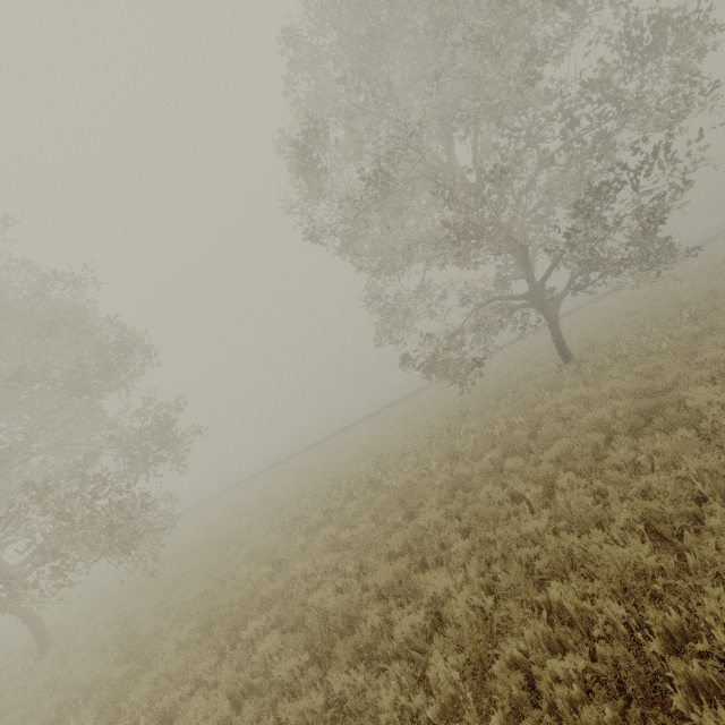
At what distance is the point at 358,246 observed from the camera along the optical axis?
17.3 meters

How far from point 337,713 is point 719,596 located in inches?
185

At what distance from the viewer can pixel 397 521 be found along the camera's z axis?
29.3ft

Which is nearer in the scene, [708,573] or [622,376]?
[708,573]

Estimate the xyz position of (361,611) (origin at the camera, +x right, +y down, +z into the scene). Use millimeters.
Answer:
(-10, 4185, 6102)

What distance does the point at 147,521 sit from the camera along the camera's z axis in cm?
1491

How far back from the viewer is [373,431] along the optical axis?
2452cm

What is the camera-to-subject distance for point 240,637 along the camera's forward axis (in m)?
7.08

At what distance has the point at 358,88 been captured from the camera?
1132 cm

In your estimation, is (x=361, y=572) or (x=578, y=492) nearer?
(x=578, y=492)

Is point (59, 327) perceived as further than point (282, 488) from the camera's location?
No

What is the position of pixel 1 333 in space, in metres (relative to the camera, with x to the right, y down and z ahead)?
(-12.01, -0.96, 12.07)

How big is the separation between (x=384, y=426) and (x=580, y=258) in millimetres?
15501

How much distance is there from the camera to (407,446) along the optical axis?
47.0 ft

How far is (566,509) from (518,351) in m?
22.3

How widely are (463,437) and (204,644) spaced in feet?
27.8

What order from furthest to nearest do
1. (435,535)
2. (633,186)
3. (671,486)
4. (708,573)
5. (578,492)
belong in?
(633,186), (435,535), (578,492), (671,486), (708,573)

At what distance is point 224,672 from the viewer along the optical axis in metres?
6.57

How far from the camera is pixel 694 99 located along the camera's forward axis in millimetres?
10094

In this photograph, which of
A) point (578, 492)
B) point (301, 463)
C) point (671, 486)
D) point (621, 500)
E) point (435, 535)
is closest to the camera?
point (671, 486)

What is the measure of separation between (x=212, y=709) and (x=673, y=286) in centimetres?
2572

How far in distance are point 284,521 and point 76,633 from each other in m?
8.92

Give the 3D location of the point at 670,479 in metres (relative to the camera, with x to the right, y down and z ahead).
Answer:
(4.36, 1.66, 5.14)
